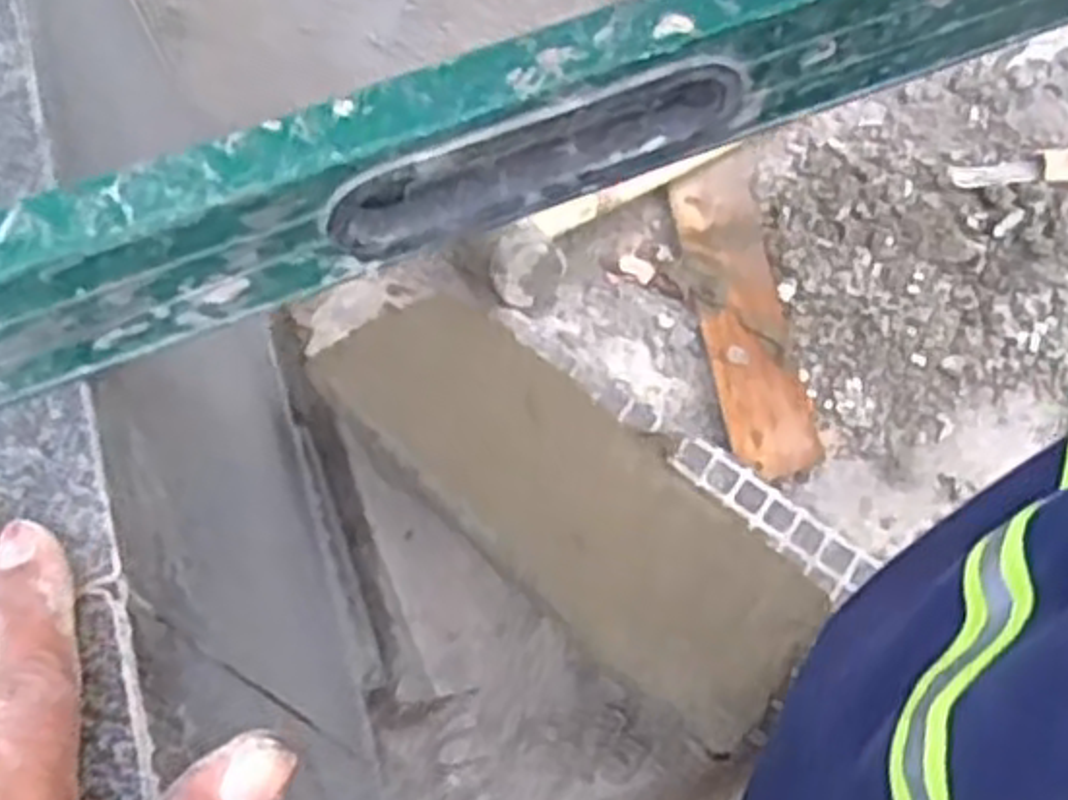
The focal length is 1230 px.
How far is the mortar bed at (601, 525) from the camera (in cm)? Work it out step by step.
Opposite edges: (360, 325), (785, 689)
Actual size ~ 32.0 cm
Size in the image = sqrt((785 - 360)**2 + (689 - 325)**2) = 560 px
Distance from the camera = focal length * actual size / size in the image = 1230 * 32.0 / 560 = 70.3 cm
